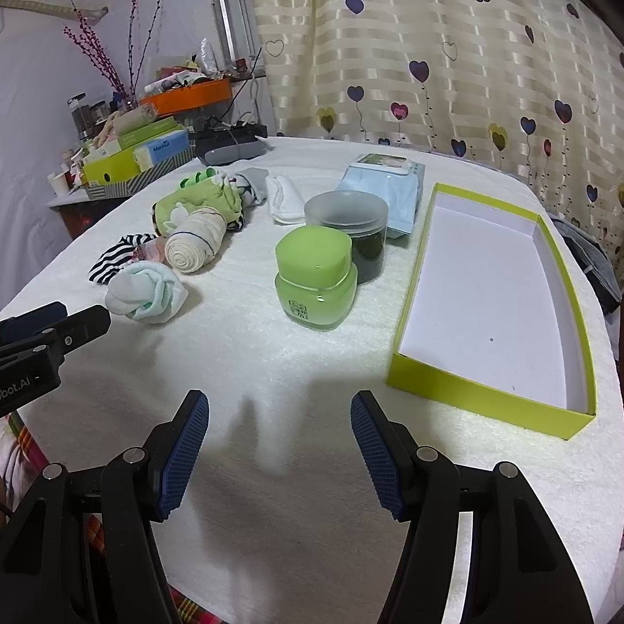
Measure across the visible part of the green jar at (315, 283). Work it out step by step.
Actual size ≈ 7.3 cm
Edge pixels: (314, 328), (317, 225)
Apparent size = √((317 − 314)² + (328 − 225)²) = 103 px
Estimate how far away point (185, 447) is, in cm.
8.6
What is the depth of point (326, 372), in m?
0.19
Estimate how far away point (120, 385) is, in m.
0.20
